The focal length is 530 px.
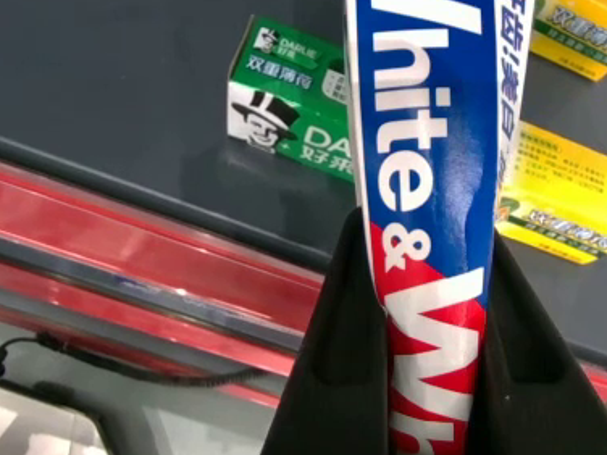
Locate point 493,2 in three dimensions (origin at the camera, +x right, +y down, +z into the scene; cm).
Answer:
(2.8, -3.3, 7.4)

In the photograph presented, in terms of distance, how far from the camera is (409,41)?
75mm

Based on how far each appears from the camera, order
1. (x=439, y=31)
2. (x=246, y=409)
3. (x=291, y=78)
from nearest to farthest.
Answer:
(x=439, y=31) → (x=291, y=78) → (x=246, y=409)

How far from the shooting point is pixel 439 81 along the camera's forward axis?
0.074 m

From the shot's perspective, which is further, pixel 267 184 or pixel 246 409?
pixel 246 409

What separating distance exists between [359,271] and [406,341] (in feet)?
0.058

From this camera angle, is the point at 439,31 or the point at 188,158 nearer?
the point at 439,31

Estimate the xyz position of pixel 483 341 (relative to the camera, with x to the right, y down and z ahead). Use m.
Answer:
(0.028, 0.018, 0.080)

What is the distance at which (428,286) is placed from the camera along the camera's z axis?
7.6 centimetres

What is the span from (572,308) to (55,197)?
0.245 metres

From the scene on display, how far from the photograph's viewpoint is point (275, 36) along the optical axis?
216 mm

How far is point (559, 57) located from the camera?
11.59 inches

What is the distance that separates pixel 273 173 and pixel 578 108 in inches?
7.32

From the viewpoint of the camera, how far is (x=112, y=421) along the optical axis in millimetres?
972

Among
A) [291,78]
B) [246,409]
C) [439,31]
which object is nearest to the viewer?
[439,31]

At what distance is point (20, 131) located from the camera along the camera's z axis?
239 millimetres

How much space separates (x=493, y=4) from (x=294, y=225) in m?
0.173

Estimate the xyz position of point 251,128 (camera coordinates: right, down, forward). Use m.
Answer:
(-0.022, -0.043, 0.234)

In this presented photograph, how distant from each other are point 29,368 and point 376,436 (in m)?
1.038

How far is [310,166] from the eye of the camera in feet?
0.825

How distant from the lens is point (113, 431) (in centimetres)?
96.8

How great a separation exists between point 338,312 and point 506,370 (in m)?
0.028
